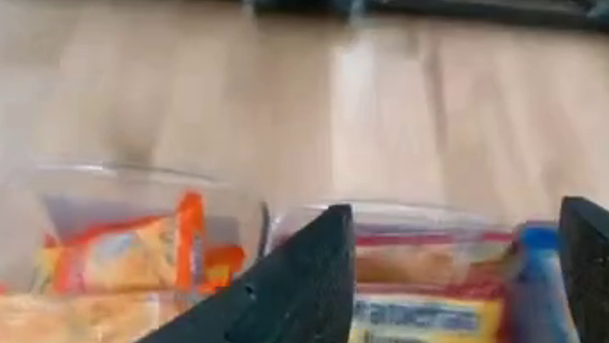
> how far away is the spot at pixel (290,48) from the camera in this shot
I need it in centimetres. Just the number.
56.1
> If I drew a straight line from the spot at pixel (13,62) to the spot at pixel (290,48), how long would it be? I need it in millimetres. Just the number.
235
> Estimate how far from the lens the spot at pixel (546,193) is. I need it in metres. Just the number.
0.485
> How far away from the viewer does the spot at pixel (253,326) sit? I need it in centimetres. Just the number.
6.6
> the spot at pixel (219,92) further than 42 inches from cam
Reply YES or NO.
NO
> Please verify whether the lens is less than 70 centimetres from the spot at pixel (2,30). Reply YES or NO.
YES
